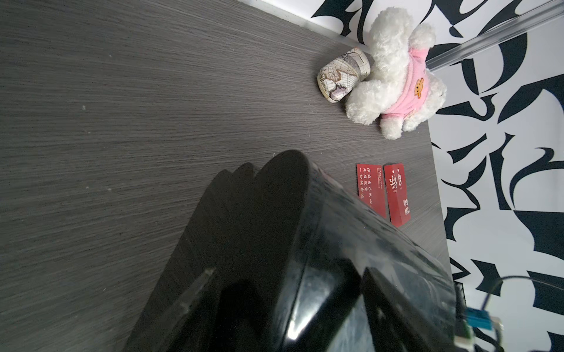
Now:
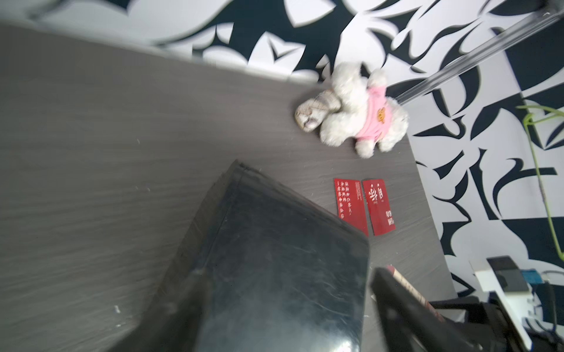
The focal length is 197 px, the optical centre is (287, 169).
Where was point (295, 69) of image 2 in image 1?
[317, 13]
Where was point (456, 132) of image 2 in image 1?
[483, 113]
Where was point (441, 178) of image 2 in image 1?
[454, 162]
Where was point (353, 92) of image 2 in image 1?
[398, 53]
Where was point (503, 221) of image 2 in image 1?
[515, 212]
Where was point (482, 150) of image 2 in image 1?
[509, 136]
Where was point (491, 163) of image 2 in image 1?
[517, 151]
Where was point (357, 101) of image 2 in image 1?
[397, 66]
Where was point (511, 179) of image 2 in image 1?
[535, 170]
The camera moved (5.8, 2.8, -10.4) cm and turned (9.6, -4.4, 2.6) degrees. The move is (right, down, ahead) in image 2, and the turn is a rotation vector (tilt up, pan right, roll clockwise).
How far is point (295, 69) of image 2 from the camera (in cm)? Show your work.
Same point in image 1: (317, 13)
Lens distortion: small, but non-square pixels can throw off triangulation
Depth ≈ 53.4 cm
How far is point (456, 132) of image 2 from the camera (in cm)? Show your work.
Same point in image 1: (483, 113)
Lens distortion: small
Corrected for the turn = (483, 113) rotated by (-9.6, 4.4, -2.6) degrees = (505, 135)
Disparity in x = 505 - 456 = 49 px
Pixels from centre = 505 - 287 = 218 px
Depth = (focal length * move right - pixels from centre * move ahead) / disparity = (197 * 5.8 - 218 * (-10.4)) / 49 = (1142.6 - (-2267.2)) / 49 = 3409.8 / 49 = 69.6 cm
